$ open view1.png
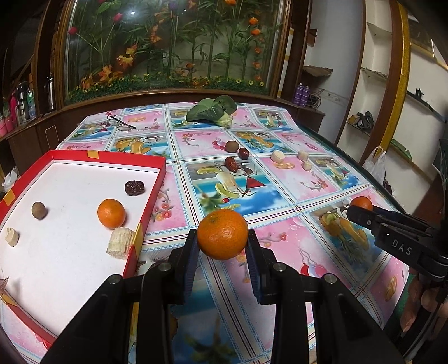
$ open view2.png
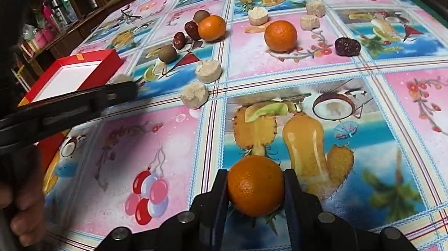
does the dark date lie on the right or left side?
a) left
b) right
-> b
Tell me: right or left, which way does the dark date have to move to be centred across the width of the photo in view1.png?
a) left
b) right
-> b
